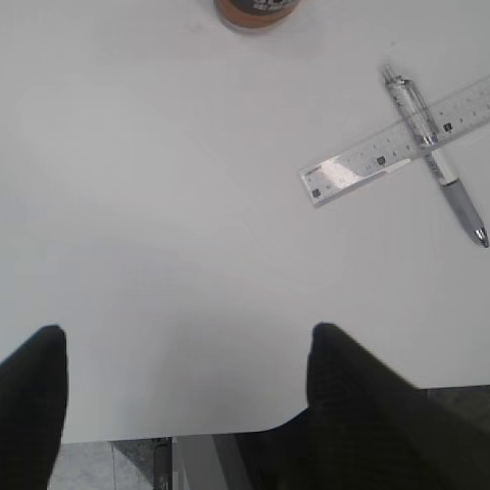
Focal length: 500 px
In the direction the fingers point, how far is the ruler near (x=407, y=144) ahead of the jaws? About 0.252 m, forward only.
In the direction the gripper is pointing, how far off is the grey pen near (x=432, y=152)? That'd be 0.251 m.
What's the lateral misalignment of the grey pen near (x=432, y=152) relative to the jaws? Probably 0.174 m to the right.
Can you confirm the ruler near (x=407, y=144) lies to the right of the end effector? Yes
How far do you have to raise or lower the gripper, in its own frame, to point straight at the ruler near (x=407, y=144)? Shift 0.001 m up to line up.
